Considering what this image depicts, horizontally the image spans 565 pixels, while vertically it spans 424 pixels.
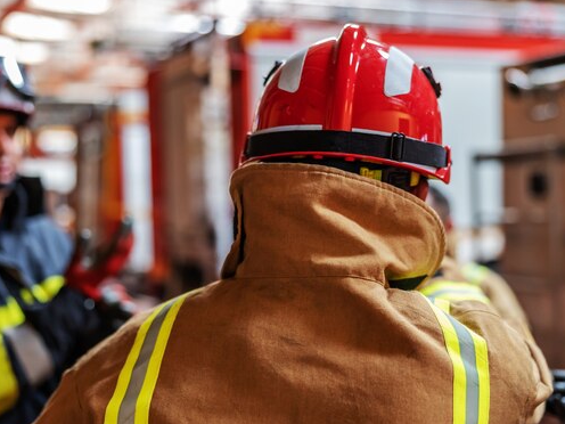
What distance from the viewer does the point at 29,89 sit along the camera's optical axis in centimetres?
245

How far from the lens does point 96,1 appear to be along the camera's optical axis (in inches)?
283

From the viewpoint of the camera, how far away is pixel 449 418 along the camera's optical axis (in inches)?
40.0

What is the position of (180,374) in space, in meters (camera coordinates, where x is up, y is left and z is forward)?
(-0.25, 0.16, 1.08)

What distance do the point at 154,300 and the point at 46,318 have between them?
18.2ft

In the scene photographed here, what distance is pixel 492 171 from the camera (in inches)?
291

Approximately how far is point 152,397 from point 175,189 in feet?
19.2

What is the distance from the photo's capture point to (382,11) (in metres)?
6.75

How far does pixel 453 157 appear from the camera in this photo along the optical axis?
22.8 feet

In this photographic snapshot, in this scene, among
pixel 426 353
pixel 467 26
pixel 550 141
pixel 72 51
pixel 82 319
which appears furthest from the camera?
pixel 72 51

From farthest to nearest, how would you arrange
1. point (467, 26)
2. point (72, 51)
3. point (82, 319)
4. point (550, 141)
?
point (72, 51) > point (467, 26) > point (550, 141) > point (82, 319)

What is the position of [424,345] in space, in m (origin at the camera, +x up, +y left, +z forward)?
(-0.20, -0.21, 1.03)

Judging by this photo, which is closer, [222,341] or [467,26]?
[222,341]

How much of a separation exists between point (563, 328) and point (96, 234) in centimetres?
514

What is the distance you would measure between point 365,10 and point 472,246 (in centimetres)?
255

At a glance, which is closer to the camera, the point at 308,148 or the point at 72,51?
the point at 308,148

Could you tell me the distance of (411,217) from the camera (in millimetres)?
1097

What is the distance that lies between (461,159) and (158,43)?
3144 millimetres

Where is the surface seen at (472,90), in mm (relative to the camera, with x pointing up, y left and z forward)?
(1205, -1884, 7026)

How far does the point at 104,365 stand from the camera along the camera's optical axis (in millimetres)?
1165

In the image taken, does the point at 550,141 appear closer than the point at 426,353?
No

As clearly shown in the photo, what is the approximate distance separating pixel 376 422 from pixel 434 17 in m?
6.58

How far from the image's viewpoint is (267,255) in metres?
1.11
